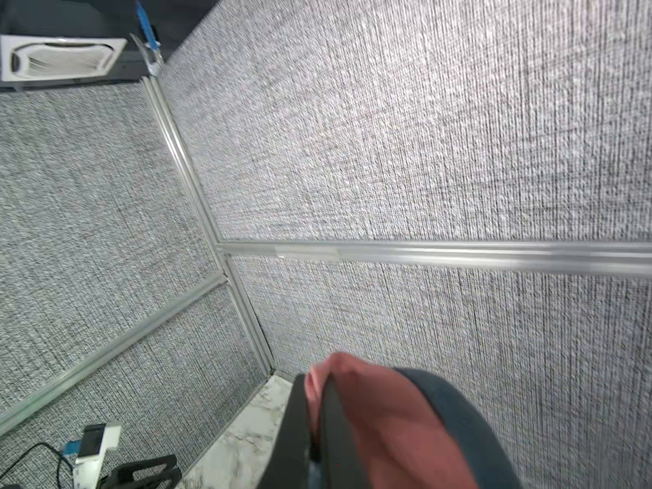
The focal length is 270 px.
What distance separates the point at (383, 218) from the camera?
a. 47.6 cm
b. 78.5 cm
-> a.
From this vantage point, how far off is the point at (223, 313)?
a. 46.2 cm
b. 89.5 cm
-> b.
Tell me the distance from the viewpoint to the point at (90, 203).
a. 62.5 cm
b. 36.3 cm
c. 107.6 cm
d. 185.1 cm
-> a.
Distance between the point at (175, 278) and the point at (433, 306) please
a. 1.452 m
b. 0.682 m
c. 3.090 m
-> b.
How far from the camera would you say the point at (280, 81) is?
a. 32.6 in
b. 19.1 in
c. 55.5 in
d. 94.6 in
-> b.
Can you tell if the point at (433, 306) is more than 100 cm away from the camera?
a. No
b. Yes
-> a.
